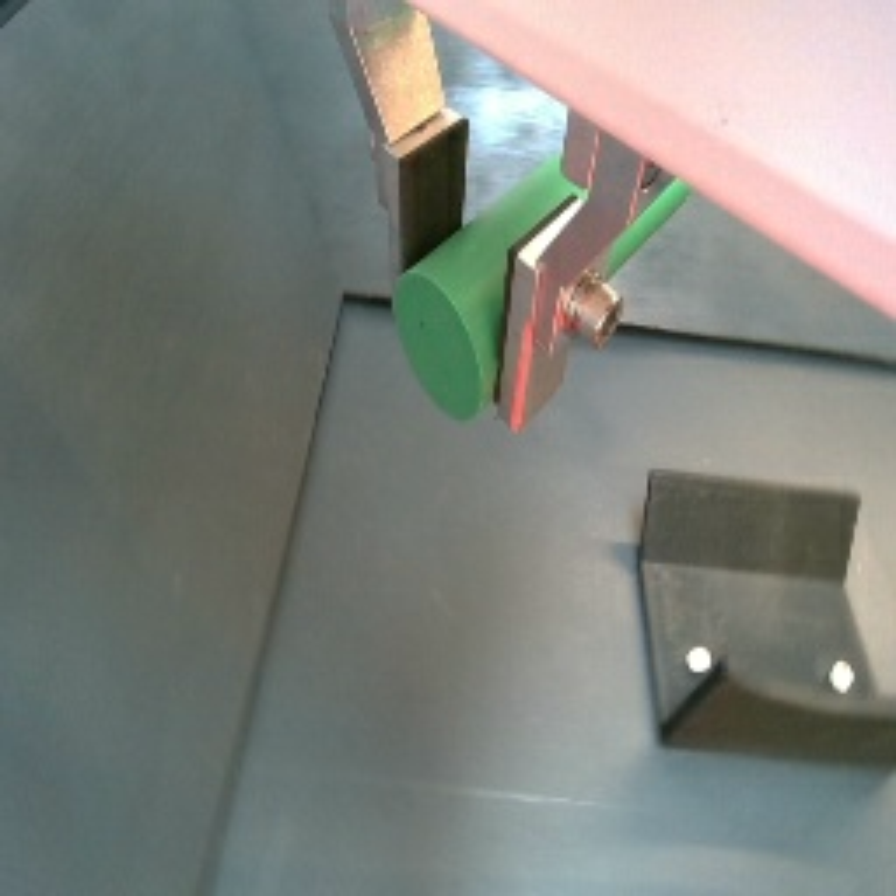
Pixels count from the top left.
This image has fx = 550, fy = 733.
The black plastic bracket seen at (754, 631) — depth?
approximately 299 millimetres
